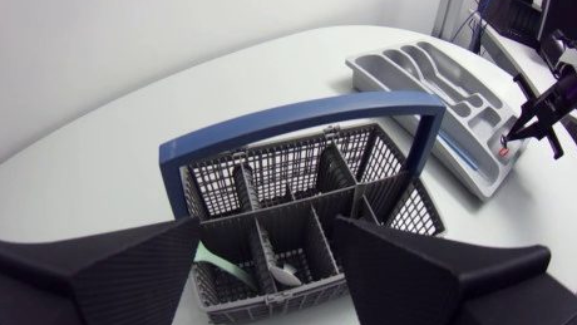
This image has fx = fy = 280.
**Which is farther away in this picture, the spot at column 171, row 267 or the pale green utensil @ column 221, row 262?**
the pale green utensil @ column 221, row 262

**From this vantage point, how far off is the spot at column 464, row 235 (mm)?**
343 mm

**Is the camera closer to the spot at column 201, row 196 than to the spot at column 129, row 5?**
yes

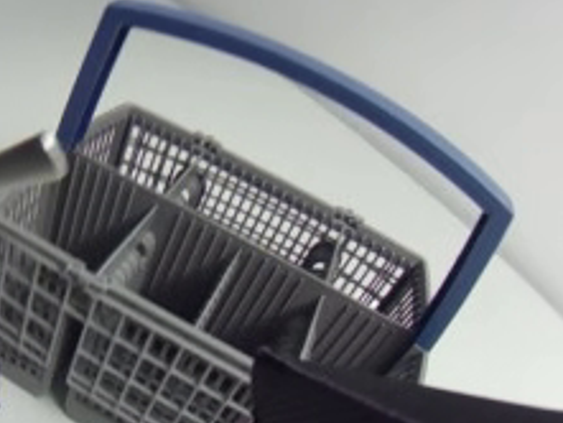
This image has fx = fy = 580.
**Which is farther away in this picture, the spot at column 166, row 47 or the spot at column 518, row 93?**
the spot at column 166, row 47

**From this vantage point, how far off is the spot at column 449, row 59 (mm)?**
694 mm

**Is the camera closer to the spot at column 322, row 279 than to the spot at column 24, row 16?**
yes

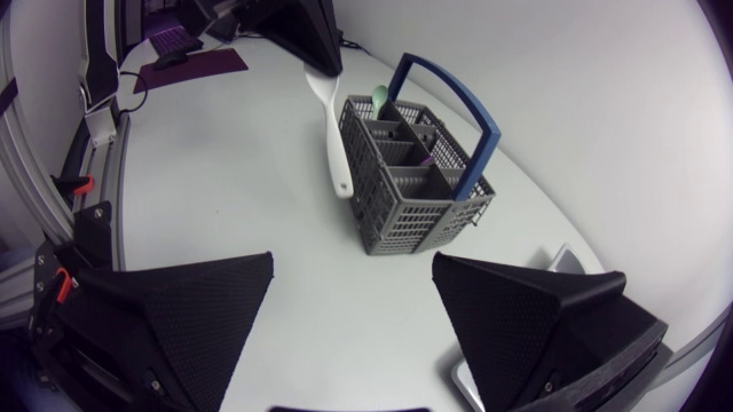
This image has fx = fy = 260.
**Which is farther away in this picture, the spot at column 310, row 182 or the spot at column 225, row 270?**
the spot at column 310, row 182

**From this vantage point, how far off is the spot at column 387, row 200 (mm)?**
269 mm

**Is the camera closer to the spot at column 229, row 269 than to the spot at column 255, row 374?**
yes

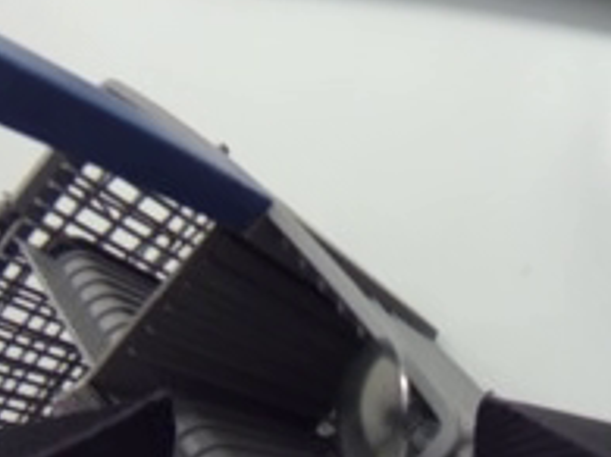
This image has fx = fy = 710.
**Which is farther away in this picture, the spot at column 242, row 361 or the cutlery basket @ column 136, row 352?**
the spot at column 242, row 361

**From this vantage point, how far off is the spot at column 126, row 392 (mm)?**
170 mm

**Is the camera closer to the spot at column 20, row 76 than to the spot at column 227, row 173?**
yes

